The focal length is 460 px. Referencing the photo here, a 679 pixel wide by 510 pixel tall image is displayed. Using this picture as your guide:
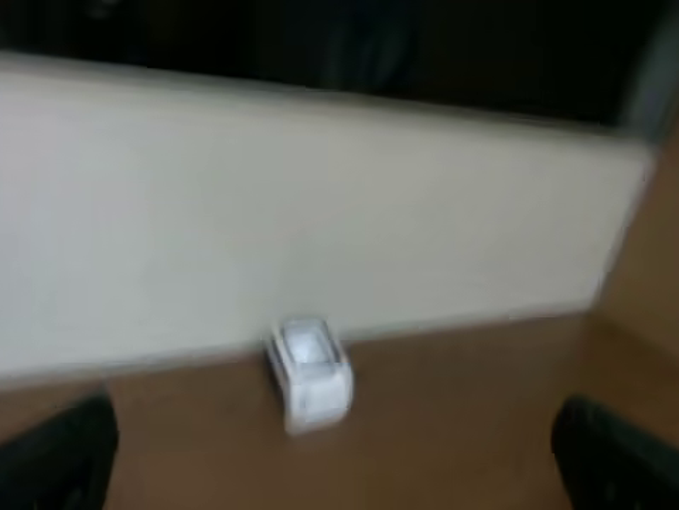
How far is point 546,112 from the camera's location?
792 mm

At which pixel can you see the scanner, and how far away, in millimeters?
[306, 371], 594 millimeters

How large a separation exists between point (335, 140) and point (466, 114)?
0.23 metres

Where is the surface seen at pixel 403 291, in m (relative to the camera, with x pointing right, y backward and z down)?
(0.112, -0.803, 0.063)

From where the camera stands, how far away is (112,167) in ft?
1.69

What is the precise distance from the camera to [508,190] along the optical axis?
82.2cm

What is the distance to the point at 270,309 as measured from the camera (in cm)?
69.0

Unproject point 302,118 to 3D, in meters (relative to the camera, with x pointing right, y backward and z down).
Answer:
(-0.049, -0.593, -0.176)

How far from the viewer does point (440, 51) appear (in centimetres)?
65.4

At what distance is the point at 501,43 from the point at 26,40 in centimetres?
61.7

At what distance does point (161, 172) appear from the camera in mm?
540

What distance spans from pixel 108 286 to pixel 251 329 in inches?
8.30

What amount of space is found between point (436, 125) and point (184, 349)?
49.4 cm

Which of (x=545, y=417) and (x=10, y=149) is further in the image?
(x=545, y=417)

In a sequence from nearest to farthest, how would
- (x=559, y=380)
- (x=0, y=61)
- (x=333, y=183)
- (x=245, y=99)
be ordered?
(x=0, y=61)
(x=245, y=99)
(x=333, y=183)
(x=559, y=380)

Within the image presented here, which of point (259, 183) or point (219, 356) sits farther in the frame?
point (219, 356)

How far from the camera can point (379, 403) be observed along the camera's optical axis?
2.183 ft

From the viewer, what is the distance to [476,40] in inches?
26.50
